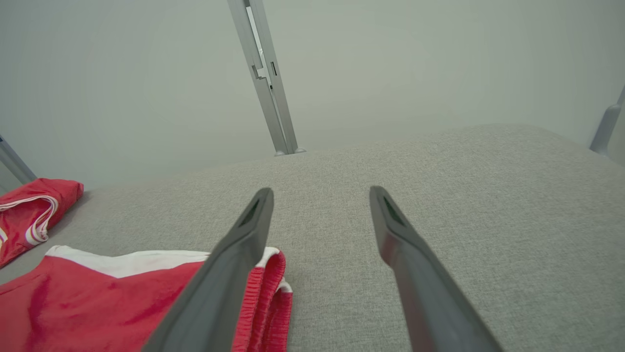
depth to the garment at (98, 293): 221mm
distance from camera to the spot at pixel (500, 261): 204mm
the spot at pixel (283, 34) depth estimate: 603mm
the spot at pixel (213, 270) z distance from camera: 68mm
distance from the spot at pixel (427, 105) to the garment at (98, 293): 772mm
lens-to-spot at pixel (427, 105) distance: 683mm
